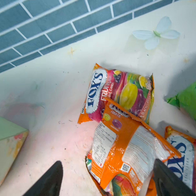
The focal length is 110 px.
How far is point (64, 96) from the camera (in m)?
0.302
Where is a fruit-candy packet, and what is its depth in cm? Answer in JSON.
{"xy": [118, 94], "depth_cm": 21.5}
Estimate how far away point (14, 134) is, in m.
0.225
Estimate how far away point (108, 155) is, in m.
0.175
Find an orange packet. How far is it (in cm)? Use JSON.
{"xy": [124, 149], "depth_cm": 16.4}
